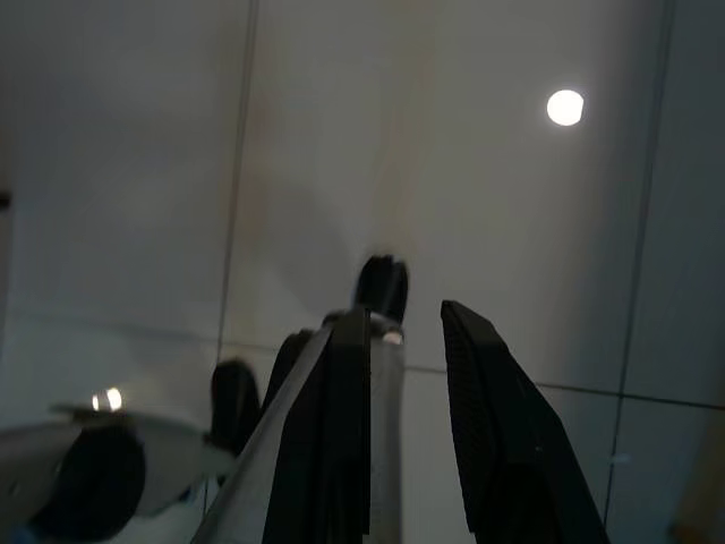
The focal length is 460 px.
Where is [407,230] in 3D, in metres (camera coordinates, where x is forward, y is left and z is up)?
(0.628, -0.057, 0.052)

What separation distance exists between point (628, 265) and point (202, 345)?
1.962ft

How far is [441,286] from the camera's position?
62.6cm

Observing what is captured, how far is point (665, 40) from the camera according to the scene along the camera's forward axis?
1.957 feet

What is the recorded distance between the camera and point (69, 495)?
0.304 meters

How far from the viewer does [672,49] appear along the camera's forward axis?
0.596 metres

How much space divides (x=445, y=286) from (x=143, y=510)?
0.427m

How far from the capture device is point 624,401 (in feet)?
2.007

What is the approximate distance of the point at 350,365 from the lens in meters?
0.084

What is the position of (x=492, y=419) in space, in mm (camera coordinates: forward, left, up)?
(73, -20, -24)

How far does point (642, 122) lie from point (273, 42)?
1.673ft

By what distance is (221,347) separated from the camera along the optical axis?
650 mm

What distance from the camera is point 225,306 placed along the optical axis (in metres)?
0.649

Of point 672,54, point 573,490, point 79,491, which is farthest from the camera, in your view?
point 672,54

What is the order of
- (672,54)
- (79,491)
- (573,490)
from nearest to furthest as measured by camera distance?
(573,490)
(79,491)
(672,54)

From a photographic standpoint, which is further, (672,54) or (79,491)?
(672,54)

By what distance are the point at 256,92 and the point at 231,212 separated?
0.171 m

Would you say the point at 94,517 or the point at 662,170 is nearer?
the point at 94,517

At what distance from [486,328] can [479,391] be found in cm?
1.7

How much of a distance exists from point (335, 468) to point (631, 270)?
0.655 meters

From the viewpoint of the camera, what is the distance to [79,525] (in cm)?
31.0

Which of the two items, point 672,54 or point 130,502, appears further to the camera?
point 672,54

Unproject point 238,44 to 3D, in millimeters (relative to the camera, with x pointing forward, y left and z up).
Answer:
(640, 179, 315)
